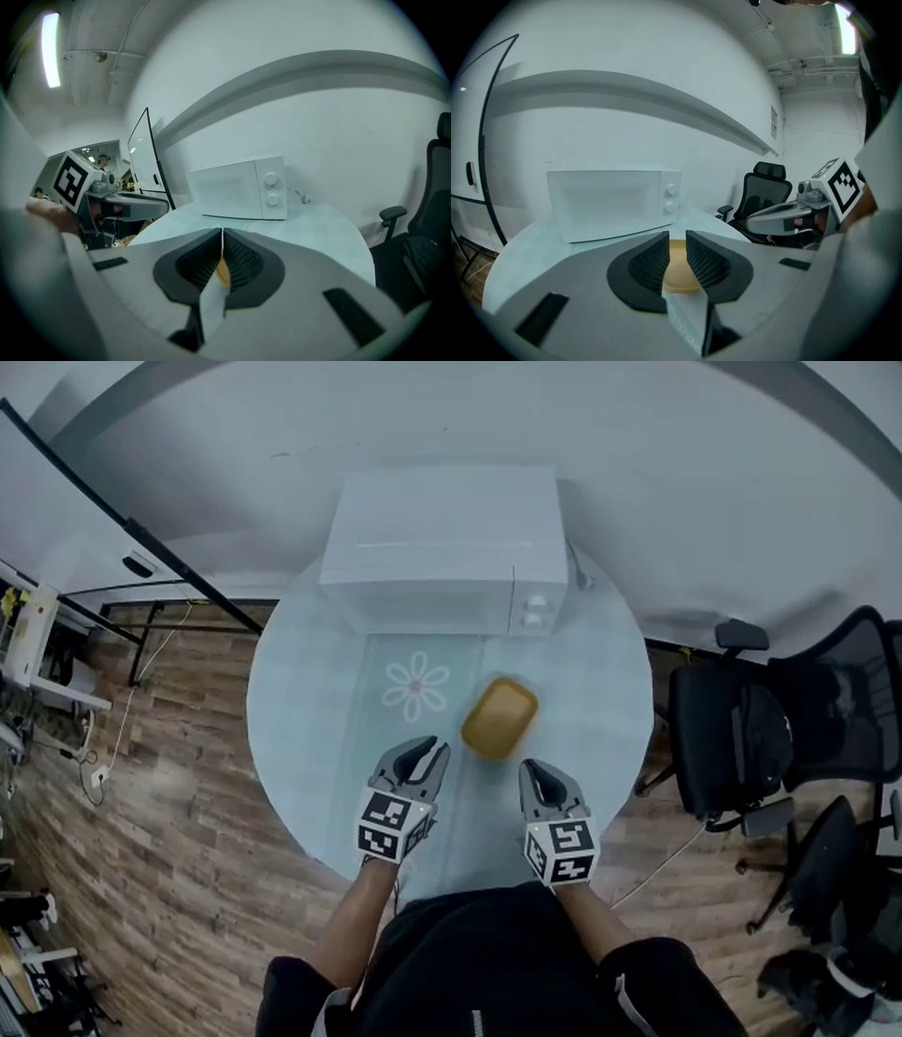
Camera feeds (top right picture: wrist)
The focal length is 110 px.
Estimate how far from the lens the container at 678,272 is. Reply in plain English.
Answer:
From the viewpoint of this photo, the container at 678,272 is 24.7 centimeters away.
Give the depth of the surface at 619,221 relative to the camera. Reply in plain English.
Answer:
From where the picture was taken, the surface at 619,221 is about 32.2 centimeters away.
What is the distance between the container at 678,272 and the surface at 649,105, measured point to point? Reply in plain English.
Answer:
The real-world distance between the container at 678,272 and the surface at 649,105 is approximately 85.9 centimeters.
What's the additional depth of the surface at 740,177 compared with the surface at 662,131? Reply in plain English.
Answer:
The depth of the surface at 740,177 minus the depth of the surface at 662,131 comes out to 61.6 centimeters.
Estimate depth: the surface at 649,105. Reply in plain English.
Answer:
The picture puts the surface at 649,105 at a depth of 60.8 centimeters.
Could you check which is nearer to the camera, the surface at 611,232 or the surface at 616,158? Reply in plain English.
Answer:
Of the surface at 616,158 and the surface at 611,232, the one nearer the lens is the surface at 611,232.
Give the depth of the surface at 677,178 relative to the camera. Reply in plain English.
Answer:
Looking through the camera, the surface at 677,178 is about 41.4 centimeters away.
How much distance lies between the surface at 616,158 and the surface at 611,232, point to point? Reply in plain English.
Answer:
The Euclidean distance from the surface at 616,158 to the surface at 611,232 measures 44.6 centimeters.
